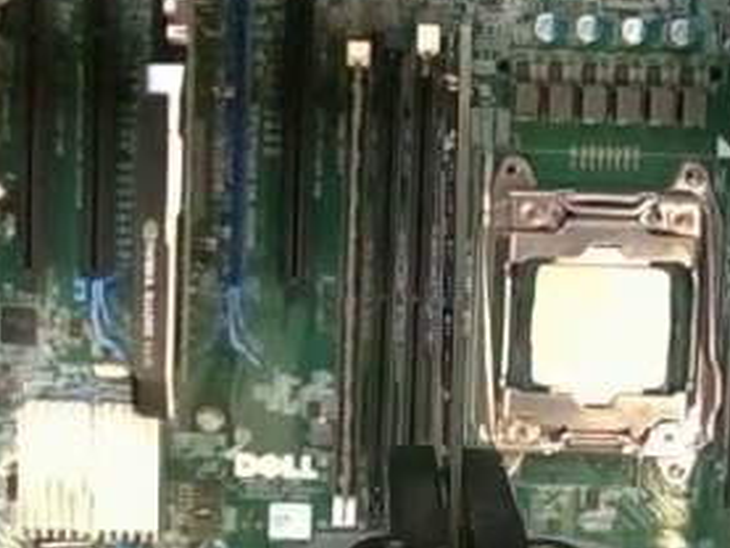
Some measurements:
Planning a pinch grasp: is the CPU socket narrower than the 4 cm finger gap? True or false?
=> False.
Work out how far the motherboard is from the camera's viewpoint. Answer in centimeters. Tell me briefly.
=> 31.9 cm, roughly.
